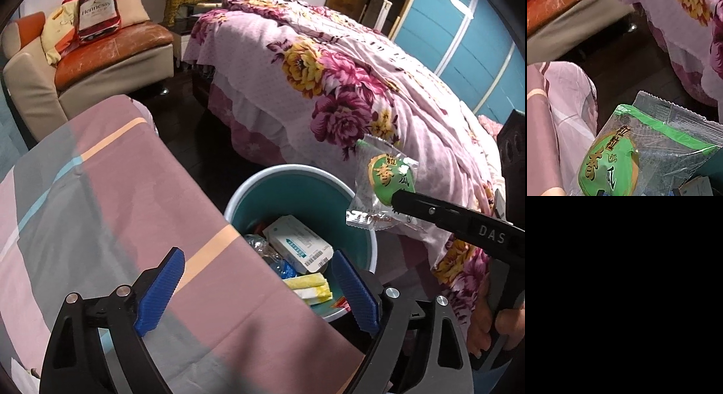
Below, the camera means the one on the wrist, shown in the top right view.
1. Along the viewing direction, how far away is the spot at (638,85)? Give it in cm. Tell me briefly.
The camera sees the spot at (638,85) at a depth of 107.3 centimetres.
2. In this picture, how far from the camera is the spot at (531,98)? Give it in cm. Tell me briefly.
The camera sees the spot at (531,98) at a depth of 38.4 centimetres.
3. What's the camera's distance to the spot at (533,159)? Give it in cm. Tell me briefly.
The camera is separated from the spot at (533,159) by 28.9 centimetres.
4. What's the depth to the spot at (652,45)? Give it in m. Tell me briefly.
From the viewpoint of this photo, the spot at (652,45) is 1.200 metres away.
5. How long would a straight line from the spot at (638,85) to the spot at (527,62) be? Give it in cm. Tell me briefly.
Straight-line distance, the spot at (638,85) to the spot at (527,62): 60.1 centimetres.
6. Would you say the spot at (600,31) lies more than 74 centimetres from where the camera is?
Yes.
